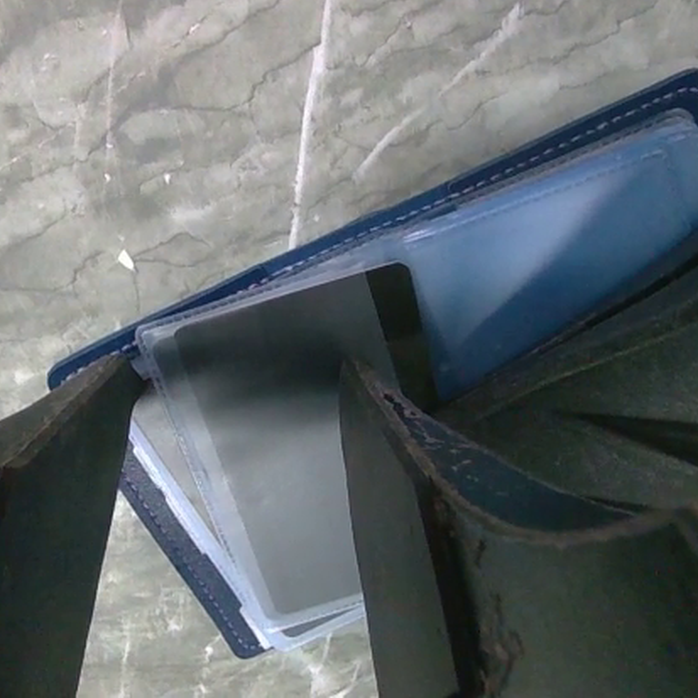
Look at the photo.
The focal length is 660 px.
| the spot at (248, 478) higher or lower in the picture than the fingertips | lower |
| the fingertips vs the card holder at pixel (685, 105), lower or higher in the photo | lower |
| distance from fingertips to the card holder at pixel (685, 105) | 0.11 meters |
